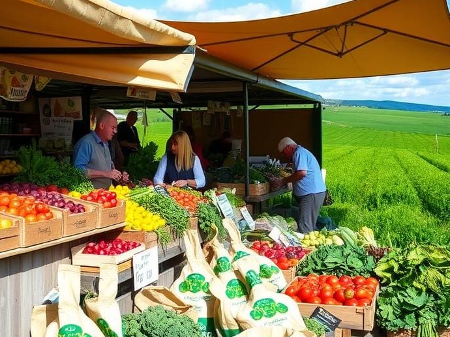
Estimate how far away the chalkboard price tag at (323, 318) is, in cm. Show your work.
Edges: (313, 310), (337, 327)
Actual span ≈ 22.5 cm
Span in pixels = sqrt((337 - 313)^2 + (327 - 310)^2) = 29 px
Focal length ≈ 610 px
Distance = focal length * actual span / span in pixels = 610 * 22.5 / 29 = 473.3 cm
